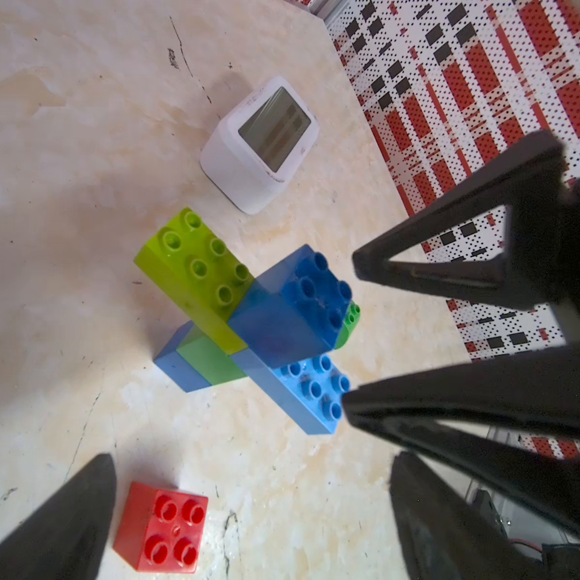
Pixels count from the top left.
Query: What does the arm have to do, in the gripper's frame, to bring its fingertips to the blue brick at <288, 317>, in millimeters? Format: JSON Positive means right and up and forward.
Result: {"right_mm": 14, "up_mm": 21, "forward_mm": 45}
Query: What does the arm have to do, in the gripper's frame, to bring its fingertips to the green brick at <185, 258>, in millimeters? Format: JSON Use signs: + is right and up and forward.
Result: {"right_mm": -30, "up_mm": 33, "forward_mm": 73}
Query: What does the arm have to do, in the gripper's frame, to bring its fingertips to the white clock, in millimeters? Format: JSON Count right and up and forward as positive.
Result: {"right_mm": 10, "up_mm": 66, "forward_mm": 251}
